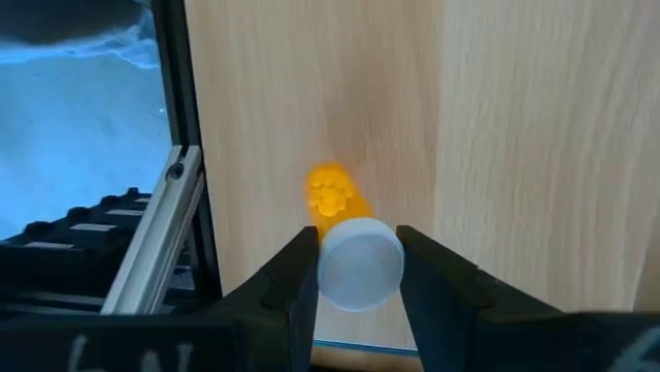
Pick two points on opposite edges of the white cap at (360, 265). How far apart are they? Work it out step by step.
Physical span ≈ 2.7 cm
Opposite edges: (360, 218), (360, 310)
Span in pixels = 310 - 218 = 92 px
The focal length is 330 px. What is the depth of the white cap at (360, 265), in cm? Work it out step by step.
Distance = focal length · physical span / span in pixels = 330 · 2.7 / 92 = 9.7 cm
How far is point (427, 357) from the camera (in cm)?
8.3
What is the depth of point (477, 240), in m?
0.151
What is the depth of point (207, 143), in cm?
16.3
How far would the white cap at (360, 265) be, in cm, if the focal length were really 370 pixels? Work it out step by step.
Distance = focal length · physical span / span in pixels = 370 · 2.7 / 92 = 10.9 cm
